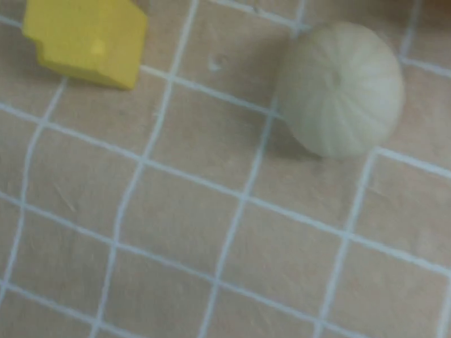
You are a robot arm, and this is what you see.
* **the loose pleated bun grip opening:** 4.8 cm
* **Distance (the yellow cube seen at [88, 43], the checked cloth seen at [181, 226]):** 8.2 cm
